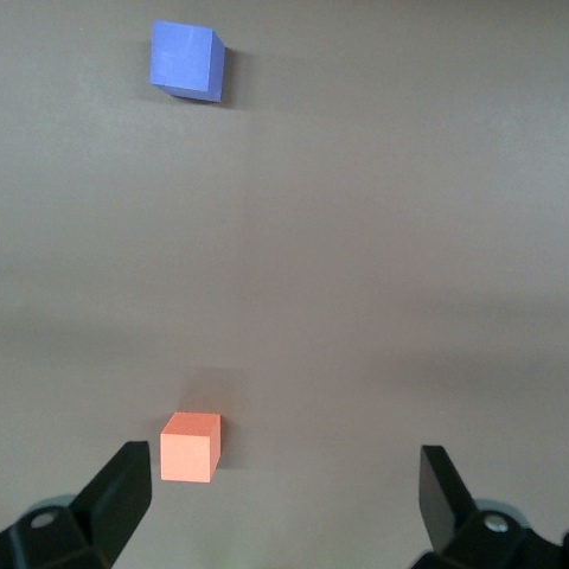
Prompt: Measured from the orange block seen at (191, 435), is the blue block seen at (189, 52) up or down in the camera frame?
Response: Up

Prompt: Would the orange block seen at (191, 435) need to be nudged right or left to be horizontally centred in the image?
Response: Right

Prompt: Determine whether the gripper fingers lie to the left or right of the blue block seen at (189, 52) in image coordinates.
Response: Right

